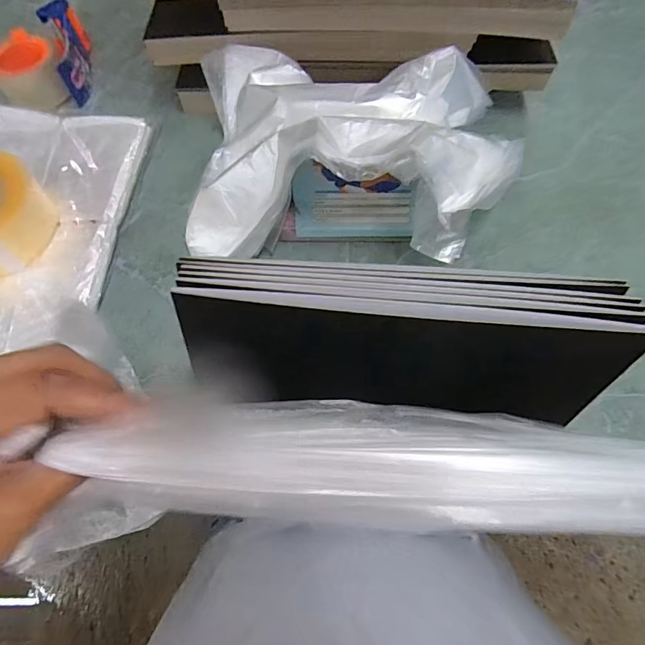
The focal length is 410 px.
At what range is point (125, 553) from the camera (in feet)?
3.538

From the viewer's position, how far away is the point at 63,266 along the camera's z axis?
433 mm

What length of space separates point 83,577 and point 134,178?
1.068 meters

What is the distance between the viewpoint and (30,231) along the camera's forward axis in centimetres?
43.5

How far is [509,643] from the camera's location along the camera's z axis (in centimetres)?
28.8

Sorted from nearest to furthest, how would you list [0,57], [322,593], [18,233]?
[322,593] < [18,233] < [0,57]

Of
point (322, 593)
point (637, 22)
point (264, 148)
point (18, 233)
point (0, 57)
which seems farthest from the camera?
point (637, 22)

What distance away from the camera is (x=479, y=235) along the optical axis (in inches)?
18.43

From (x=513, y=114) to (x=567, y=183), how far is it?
119 millimetres

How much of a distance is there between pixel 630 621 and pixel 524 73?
1.269 metres

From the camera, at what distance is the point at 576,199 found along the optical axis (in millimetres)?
494

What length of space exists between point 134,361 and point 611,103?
2.227 ft

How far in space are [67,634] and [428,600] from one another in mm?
1112

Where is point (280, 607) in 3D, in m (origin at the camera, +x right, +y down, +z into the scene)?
(-0.031, 0.211, 0.303)

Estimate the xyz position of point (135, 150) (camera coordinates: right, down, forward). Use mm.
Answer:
(-231, -213, 507)

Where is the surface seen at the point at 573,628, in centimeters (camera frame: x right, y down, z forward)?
(62.3, 76.1, 101.8)

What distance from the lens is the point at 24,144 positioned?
0.497m

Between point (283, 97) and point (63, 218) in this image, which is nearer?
point (283, 97)

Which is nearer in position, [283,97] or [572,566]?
[283,97]

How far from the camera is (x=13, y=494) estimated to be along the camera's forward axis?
148 mm

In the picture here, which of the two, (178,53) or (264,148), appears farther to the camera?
(178,53)

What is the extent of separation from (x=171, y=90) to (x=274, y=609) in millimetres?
605

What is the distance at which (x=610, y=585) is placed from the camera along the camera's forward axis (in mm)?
1049
